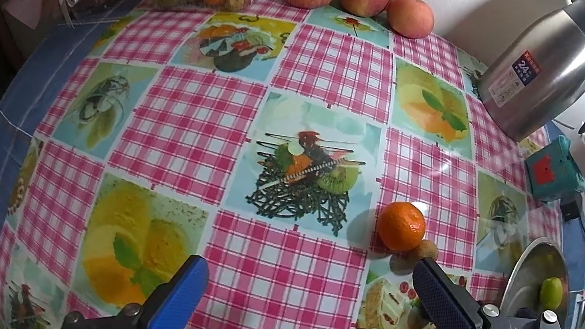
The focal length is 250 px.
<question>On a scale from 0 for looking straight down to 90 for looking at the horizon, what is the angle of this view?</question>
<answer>Approximately 24°.</answer>
